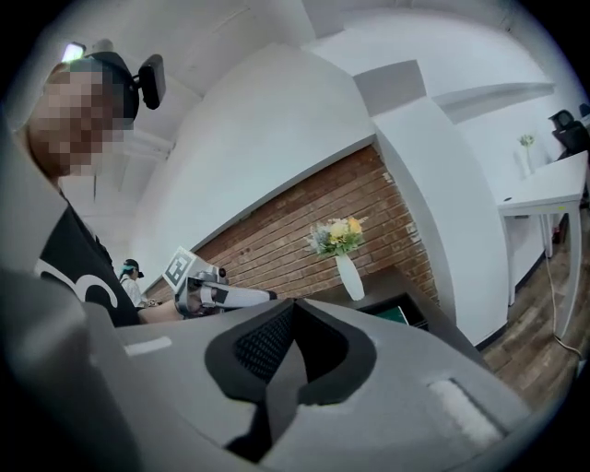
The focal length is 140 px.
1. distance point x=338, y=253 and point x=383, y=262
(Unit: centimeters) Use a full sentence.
A string stretched from point x=338, y=253 to point x=383, y=262 would measure 34.6 centimeters.
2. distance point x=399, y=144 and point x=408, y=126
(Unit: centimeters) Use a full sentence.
A string stretched from point x=399, y=144 to point x=408, y=126 would measure 11.7 centimeters.
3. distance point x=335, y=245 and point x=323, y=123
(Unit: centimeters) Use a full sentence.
A string stretched from point x=335, y=245 to point x=323, y=123 would measure 64.6 centimeters.
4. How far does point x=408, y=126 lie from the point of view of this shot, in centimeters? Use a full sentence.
The range from the camera to point x=408, y=126 is 43.9 centimeters.
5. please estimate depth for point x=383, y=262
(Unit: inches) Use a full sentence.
Point x=383, y=262 sits 27.2 inches from the camera.
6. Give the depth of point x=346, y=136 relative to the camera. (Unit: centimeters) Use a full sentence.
Point x=346, y=136 has a depth from the camera of 59.8 centimeters.
